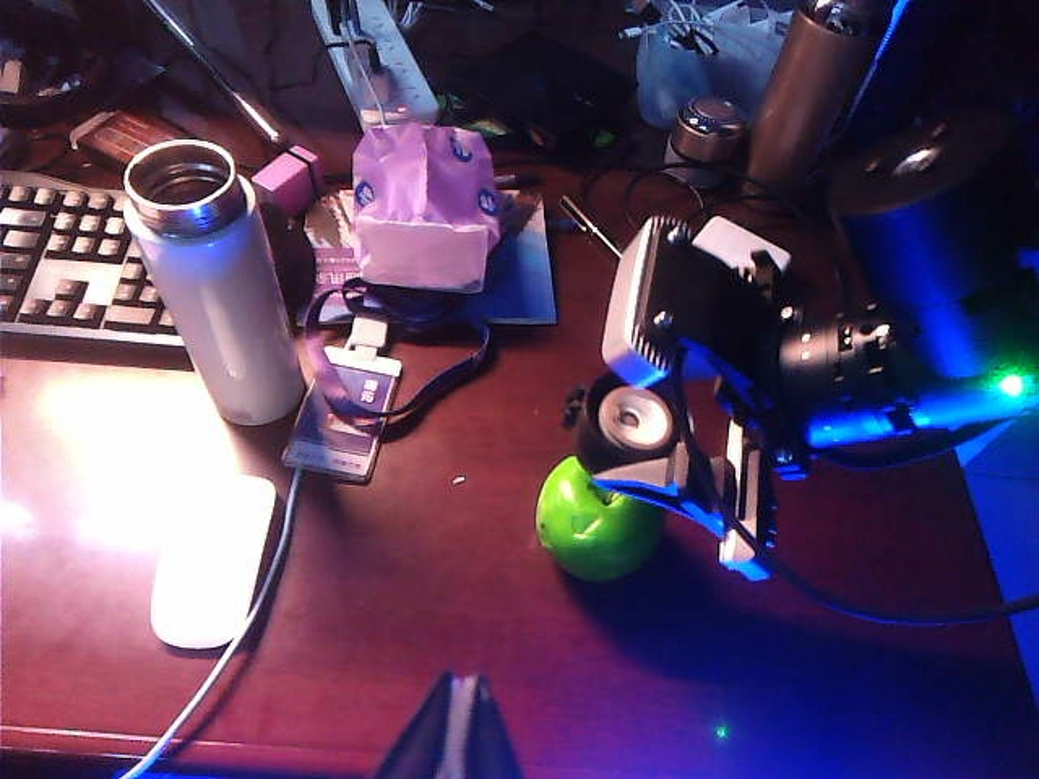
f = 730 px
what is distance of the green apple at (601, 534) to the camera
435 millimeters
what is distance of the white mouse at (211, 555) to the camera
462 millimeters
what is distance of the white bottle at (192, 218) to the camera
385 millimeters
is the white bottle at (192, 218) over 30 millimeters wide
Return a boolean.
true
